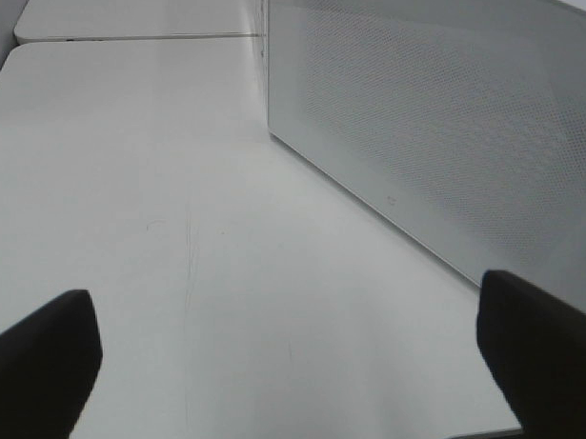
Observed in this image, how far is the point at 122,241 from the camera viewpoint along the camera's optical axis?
1.484 ft

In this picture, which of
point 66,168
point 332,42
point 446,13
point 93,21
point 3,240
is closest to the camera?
point 446,13

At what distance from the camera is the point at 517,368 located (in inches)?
4.21

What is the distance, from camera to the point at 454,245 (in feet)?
1.382

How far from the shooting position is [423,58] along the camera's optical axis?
1.100ft

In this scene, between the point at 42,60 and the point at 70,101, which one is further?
the point at 42,60

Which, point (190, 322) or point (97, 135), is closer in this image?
point (190, 322)

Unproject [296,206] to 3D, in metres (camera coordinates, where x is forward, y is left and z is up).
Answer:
(0.488, -0.004, 0.014)

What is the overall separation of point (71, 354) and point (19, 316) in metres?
0.346

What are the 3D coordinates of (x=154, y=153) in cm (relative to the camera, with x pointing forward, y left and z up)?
(53.1, 15.7, 7.5)

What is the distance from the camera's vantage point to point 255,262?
0.443 metres

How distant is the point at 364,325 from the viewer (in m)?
0.406

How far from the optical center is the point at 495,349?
11.6 cm

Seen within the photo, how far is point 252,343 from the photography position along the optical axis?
1.288ft

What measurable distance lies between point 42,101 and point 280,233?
359mm

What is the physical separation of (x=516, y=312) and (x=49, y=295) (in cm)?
40.6

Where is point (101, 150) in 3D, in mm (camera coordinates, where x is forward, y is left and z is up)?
(530, 216, 78)

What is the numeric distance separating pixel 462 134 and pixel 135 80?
44.6 cm

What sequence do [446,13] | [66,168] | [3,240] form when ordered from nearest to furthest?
[446,13]
[3,240]
[66,168]

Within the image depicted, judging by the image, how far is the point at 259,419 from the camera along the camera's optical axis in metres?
0.356

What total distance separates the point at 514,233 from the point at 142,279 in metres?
0.313

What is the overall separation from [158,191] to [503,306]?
43.1 cm

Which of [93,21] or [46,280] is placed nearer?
[46,280]
